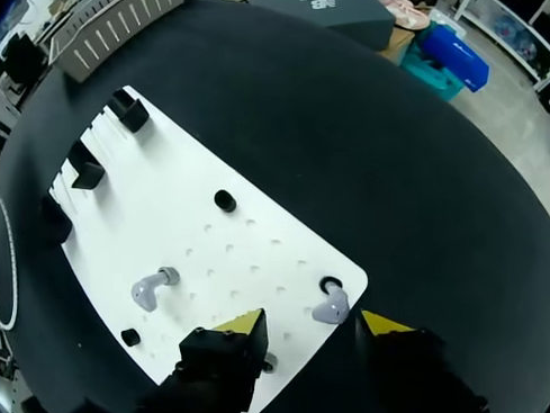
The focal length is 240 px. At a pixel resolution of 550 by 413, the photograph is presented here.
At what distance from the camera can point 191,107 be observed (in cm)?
18.7

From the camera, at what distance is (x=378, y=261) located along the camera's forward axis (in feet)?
0.453

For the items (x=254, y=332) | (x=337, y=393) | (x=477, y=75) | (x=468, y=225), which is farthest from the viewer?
(x=477, y=75)

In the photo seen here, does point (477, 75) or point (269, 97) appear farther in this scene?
point (477, 75)

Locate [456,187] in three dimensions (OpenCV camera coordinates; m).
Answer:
(0.140, -0.018, 0.146)

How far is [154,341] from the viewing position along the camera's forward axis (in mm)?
131

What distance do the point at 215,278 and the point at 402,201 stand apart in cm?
13.4

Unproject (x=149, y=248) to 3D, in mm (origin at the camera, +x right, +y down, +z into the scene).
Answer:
(-89, 27, 148)

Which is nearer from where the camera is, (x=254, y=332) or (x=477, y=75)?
(x=254, y=332)

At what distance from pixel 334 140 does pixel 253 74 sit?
0.099 m

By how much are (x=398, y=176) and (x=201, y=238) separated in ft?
0.464

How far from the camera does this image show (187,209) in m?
0.152

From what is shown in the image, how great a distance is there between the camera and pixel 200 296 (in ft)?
0.448

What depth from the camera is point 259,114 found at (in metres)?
0.176

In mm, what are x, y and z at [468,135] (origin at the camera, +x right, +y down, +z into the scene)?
(174, -71, 158)

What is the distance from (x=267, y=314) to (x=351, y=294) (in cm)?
5.2

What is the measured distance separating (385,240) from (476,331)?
0.112m

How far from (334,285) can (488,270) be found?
0.136 meters

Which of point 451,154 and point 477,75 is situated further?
point 477,75

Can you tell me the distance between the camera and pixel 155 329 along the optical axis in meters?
0.133

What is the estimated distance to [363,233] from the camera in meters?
0.144

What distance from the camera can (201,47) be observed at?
0.214 meters

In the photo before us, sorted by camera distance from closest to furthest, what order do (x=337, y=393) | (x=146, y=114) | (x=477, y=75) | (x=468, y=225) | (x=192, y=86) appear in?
(x=337, y=393) → (x=468, y=225) → (x=146, y=114) → (x=192, y=86) → (x=477, y=75)
